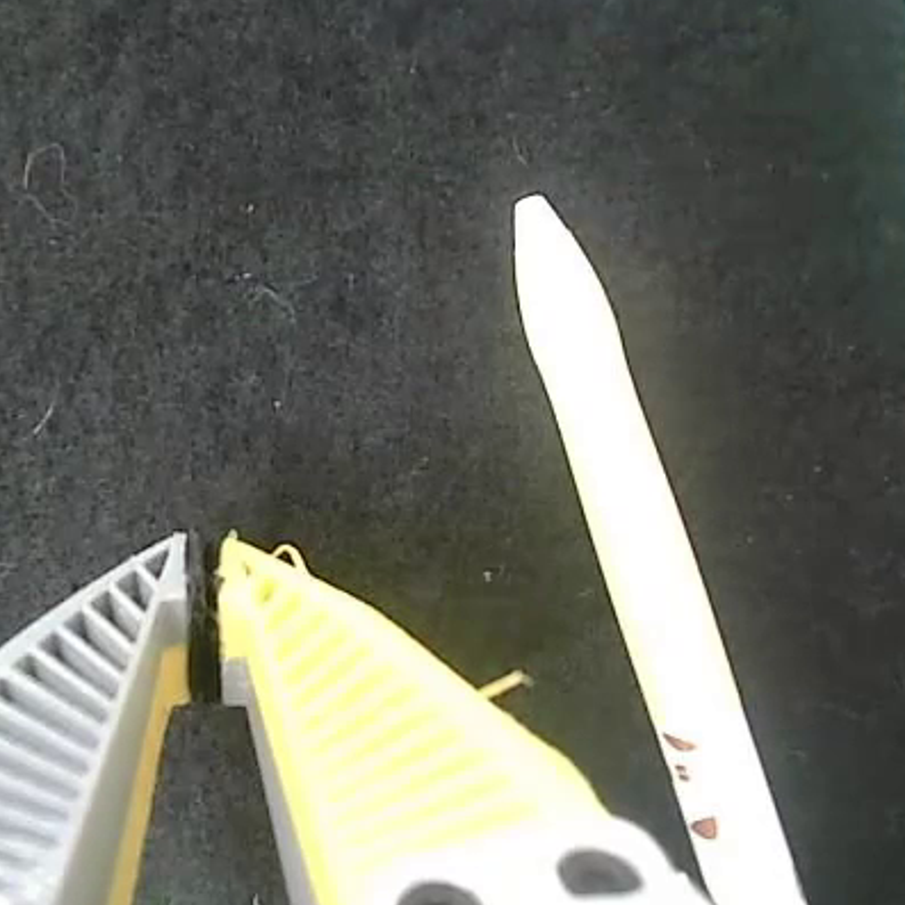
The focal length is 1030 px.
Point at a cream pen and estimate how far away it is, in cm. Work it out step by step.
Location: (634, 541)
Opposite edges: (610, 593), (696, 564)
Span in the image = sqrt((696 - 610)**2 + (593 - 564)**2) = 91 px
True span ~ 1.3 cm
Distance from the camera = focal length * true span / span in the image = 1030 * 1.3 / 91 = 14.7 cm
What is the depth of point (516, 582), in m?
0.169
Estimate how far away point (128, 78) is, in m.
0.182
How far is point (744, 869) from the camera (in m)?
0.143
